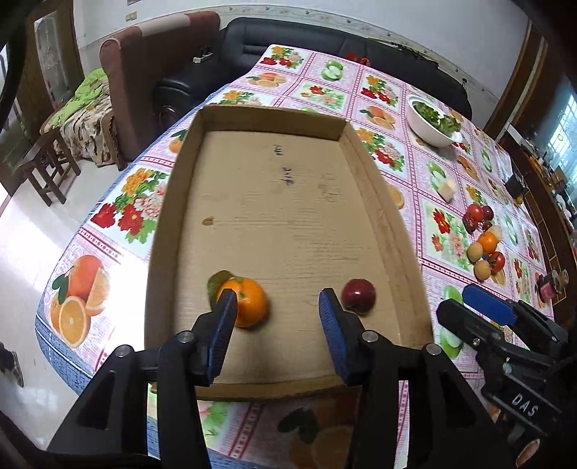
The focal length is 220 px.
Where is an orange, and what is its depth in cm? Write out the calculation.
Location: (253, 305)
Opposite edges: (230, 278), (258, 322)
Span in the image = √((258 - 230)² + (322 - 278)²) = 52 px
Actual span ≈ 3.5 cm
Depth = focal length × actual span / span in the image = 220 × 3.5 / 52 = 14.8 cm
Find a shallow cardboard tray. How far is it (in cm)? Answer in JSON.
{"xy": [293, 202], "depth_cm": 22.1}
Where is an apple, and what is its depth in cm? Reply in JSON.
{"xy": [359, 295], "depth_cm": 15.6}
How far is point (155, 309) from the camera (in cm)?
12.8
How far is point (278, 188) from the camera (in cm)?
22.8
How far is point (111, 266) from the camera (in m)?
0.161
